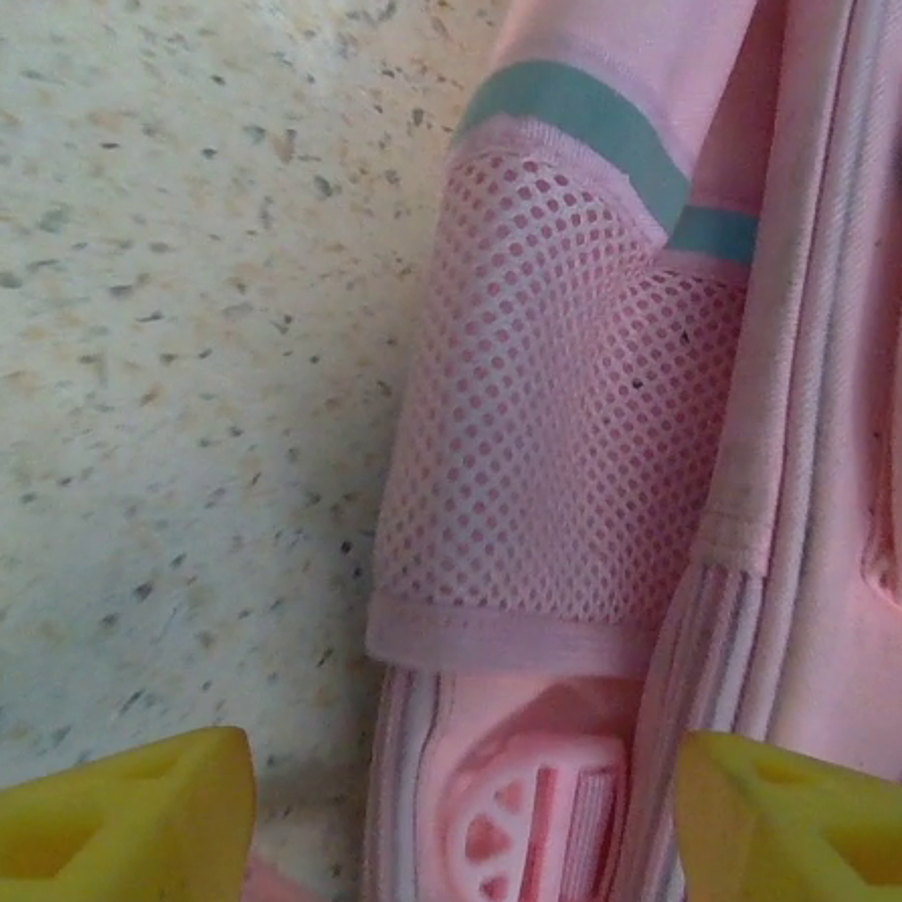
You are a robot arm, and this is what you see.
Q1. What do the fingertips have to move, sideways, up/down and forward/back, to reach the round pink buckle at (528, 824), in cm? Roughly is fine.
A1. 1 to the right, 4 down, 3 forward

